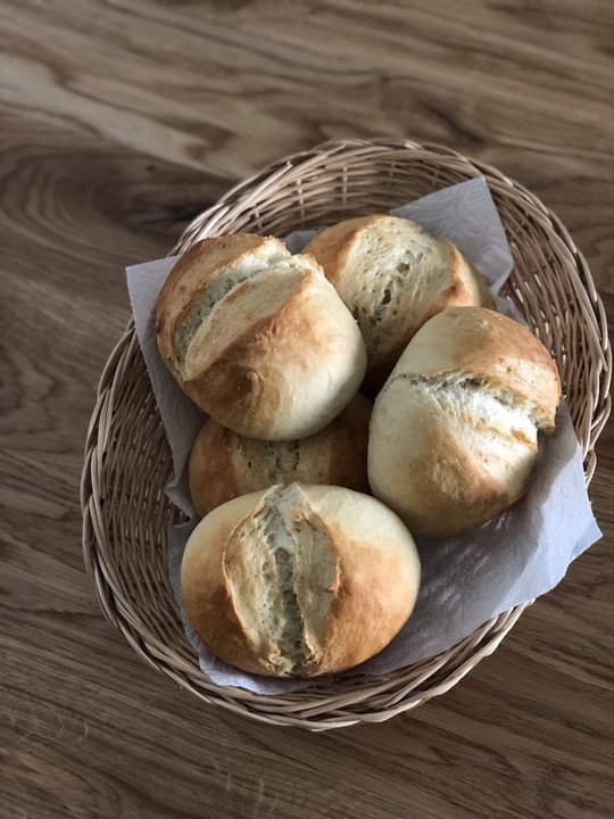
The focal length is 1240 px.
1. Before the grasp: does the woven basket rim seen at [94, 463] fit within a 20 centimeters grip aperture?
No
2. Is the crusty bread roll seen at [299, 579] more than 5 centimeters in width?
Yes
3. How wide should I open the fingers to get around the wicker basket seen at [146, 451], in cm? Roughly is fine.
22
